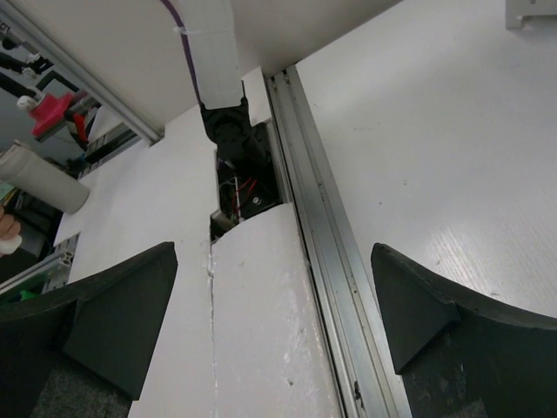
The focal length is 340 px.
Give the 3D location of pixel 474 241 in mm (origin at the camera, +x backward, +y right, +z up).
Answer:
(-350, 195, -36)

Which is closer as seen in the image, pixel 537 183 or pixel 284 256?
pixel 537 183

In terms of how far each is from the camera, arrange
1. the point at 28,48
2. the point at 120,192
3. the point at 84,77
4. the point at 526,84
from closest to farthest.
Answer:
1. the point at 526,84
2. the point at 84,77
3. the point at 120,192
4. the point at 28,48

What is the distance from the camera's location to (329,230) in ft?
1.475

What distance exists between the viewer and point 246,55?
2.371 ft

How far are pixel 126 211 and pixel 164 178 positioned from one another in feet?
0.354

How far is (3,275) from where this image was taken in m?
1.510

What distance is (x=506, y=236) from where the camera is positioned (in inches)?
13.30

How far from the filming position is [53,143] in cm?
236.3

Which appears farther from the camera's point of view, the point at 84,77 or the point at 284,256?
the point at 84,77

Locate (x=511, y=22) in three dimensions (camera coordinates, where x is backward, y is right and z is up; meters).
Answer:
(-0.467, 0.311, 0.255)

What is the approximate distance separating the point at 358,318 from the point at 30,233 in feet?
8.939

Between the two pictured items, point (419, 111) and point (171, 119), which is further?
point (171, 119)

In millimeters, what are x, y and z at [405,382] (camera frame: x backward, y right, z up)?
(-108, 38, -56)

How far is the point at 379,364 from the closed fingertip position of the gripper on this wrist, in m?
0.253

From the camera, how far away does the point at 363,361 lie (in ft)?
1.133

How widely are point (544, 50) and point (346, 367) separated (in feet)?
1.509

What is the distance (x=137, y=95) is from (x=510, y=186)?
0.723 m

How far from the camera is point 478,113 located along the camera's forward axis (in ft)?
1.405

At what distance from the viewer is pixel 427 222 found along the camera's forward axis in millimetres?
386

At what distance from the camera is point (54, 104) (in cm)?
122.3

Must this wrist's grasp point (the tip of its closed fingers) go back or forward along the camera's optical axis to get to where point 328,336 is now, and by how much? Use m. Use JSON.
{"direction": "forward", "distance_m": 0.227}

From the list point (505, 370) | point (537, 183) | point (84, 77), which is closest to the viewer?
point (505, 370)

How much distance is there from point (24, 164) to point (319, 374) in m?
0.737

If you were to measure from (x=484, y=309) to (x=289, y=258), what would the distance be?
37.3 centimetres

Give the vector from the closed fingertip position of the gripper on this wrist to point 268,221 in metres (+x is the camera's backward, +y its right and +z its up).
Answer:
(-0.345, -0.020, -0.003)

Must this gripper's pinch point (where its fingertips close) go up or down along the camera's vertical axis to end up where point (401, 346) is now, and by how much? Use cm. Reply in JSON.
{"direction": "down", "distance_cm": 2.6}
